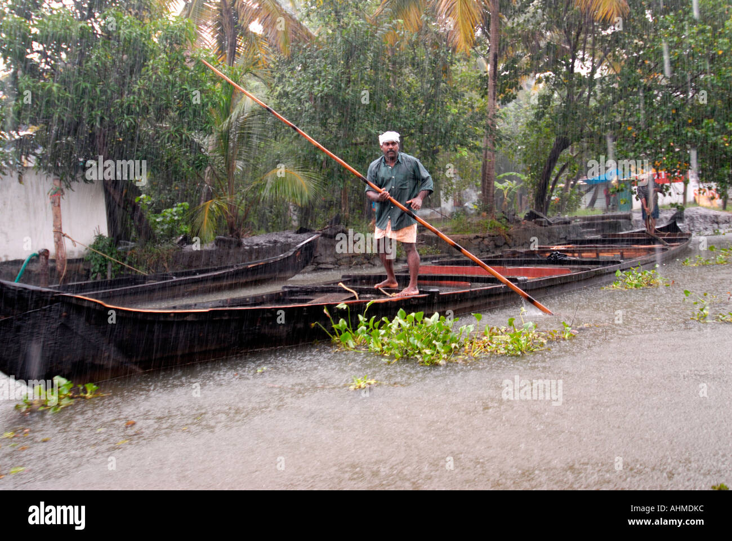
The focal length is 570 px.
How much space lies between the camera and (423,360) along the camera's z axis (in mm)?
4680

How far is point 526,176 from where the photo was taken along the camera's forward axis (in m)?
20.1

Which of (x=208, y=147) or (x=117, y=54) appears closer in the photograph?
(x=117, y=54)

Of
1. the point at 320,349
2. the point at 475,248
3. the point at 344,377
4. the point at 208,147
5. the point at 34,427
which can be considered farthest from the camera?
the point at 475,248

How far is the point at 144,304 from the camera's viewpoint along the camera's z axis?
24.8ft

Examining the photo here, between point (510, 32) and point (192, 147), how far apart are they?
32.1 feet

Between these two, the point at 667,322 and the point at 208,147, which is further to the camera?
the point at 208,147

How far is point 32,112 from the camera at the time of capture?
345 inches

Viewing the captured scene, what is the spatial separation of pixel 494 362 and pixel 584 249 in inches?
284

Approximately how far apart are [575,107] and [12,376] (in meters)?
14.9

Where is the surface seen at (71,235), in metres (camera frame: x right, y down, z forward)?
(-5.84, -0.70, 11.40)

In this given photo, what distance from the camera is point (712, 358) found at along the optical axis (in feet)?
14.1

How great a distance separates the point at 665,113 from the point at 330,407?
13.4m

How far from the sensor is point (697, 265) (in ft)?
33.7

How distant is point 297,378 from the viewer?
14.5 ft

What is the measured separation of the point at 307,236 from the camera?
12922mm

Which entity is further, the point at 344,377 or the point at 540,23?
the point at 540,23

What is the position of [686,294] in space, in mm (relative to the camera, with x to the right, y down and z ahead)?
(3424, 256, 6129)

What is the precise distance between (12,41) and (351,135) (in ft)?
20.1

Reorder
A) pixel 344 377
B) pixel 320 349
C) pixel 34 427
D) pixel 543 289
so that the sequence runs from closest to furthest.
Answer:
pixel 34 427, pixel 344 377, pixel 320 349, pixel 543 289

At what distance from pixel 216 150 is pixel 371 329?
764 cm

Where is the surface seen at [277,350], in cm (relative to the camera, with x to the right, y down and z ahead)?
(-80, 73, 522)

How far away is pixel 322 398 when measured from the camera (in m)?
3.93
